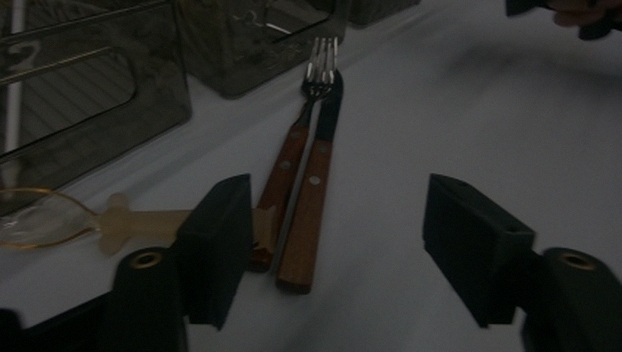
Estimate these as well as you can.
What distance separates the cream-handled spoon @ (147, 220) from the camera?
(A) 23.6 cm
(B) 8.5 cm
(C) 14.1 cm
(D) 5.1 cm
(C) 14.1 cm
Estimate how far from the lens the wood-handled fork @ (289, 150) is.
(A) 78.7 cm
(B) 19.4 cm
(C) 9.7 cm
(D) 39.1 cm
(B) 19.4 cm
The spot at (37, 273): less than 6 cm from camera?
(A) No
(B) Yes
(A) No
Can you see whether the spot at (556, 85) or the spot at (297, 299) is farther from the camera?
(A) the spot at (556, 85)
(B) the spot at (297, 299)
(A) the spot at (556, 85)
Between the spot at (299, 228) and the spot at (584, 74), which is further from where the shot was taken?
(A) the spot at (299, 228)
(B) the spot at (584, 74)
(B) the spot at (584, 74)
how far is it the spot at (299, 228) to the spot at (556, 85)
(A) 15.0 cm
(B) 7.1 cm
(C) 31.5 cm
(C) 31.5 cm
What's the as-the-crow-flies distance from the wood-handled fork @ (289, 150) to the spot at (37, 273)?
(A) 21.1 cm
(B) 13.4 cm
(B) 13.4 cm
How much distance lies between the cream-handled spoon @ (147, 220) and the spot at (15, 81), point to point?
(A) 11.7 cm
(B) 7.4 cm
(B) 7.4 cm
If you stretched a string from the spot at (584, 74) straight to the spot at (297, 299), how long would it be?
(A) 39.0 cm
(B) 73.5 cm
(A) 39.0 cm
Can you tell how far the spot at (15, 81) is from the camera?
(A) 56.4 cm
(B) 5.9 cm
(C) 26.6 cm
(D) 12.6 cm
(D) 12.6 cm
